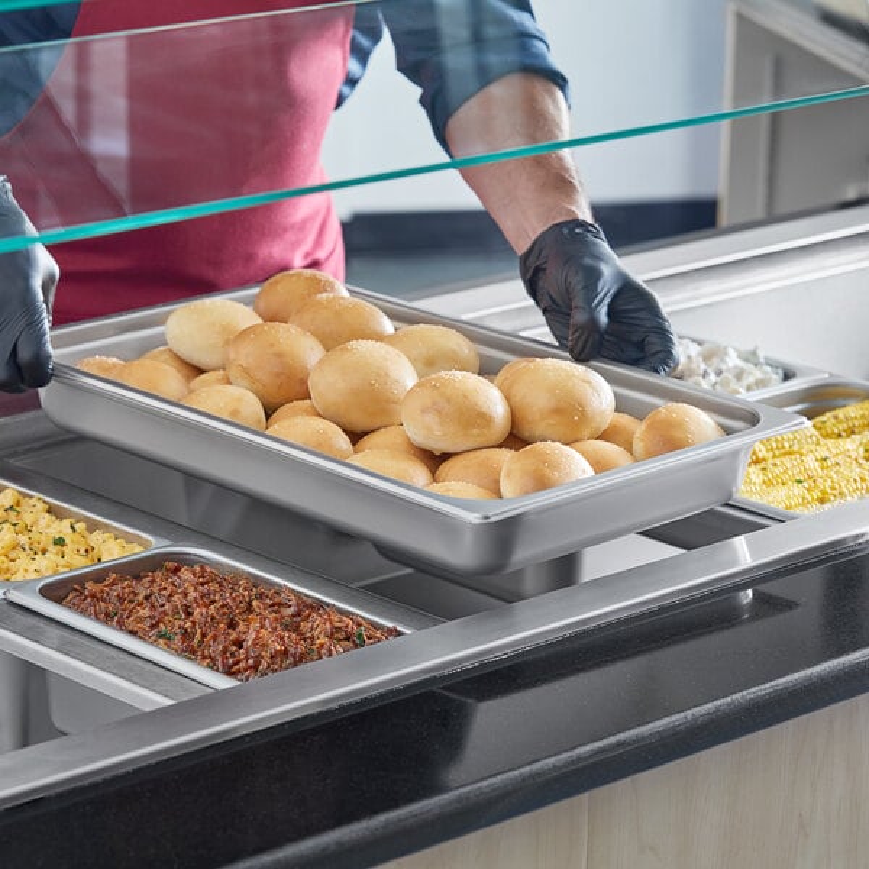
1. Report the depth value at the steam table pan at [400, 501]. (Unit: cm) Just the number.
173
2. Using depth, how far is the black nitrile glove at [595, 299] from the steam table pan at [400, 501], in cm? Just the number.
40
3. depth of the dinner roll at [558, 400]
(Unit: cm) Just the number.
186
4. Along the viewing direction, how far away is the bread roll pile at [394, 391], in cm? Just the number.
189
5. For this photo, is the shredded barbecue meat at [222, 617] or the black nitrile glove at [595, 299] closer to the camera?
shredded barbecue meat
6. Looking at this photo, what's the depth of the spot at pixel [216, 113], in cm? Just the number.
161
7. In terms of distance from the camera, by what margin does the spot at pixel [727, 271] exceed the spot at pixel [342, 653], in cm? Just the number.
73
